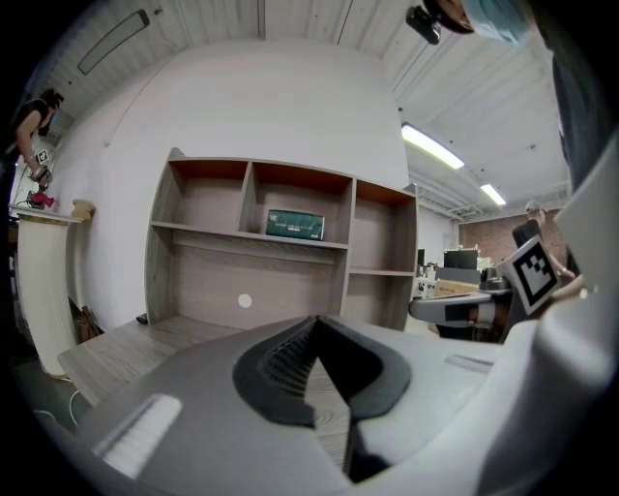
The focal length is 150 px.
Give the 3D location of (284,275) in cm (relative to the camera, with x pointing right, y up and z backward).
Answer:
(-8.9, -9.9, -48.6)

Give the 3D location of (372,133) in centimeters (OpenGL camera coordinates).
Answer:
(30.5, 56.0, -58.1)

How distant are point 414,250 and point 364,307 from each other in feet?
0.929

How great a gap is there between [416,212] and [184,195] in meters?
0.853

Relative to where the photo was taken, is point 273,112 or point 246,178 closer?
point 246,178

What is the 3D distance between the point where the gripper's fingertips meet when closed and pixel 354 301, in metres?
0.468

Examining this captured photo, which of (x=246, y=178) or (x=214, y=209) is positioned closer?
(x=246, y=178)

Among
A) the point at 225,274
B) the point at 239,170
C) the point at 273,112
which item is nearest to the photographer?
the point at 239,170

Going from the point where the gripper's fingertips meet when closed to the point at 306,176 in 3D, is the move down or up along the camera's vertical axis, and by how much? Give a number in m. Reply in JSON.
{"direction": "up", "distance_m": 0.274}

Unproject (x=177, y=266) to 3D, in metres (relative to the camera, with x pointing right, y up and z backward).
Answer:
(-0.490, -0.075, -0.423)

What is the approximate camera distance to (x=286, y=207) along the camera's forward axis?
503mm

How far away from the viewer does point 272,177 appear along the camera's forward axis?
45.6cm

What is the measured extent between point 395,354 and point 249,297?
0.502 meters

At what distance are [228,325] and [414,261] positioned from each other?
2.246 ft

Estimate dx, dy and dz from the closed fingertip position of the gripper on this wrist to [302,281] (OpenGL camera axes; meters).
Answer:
(-0.038, -0.067, -0.385)

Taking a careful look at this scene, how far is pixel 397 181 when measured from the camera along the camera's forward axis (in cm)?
58.9

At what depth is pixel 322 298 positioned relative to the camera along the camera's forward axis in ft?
1.651

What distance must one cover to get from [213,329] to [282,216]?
1.487 feet

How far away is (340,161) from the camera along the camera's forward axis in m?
0.544

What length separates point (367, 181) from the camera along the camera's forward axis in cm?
40.8

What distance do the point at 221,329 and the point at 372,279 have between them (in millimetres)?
589

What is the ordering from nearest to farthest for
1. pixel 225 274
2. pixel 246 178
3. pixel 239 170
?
pixel 246 178 → pixel 239 170 → pixel 225 274

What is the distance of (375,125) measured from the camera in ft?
1.928

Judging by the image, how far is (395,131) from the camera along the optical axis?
1.998 ft

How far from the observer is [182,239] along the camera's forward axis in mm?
425

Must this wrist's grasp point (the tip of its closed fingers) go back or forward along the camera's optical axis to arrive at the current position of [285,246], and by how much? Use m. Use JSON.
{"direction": "forward", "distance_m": 0.369}

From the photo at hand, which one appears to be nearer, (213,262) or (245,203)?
(245,203)
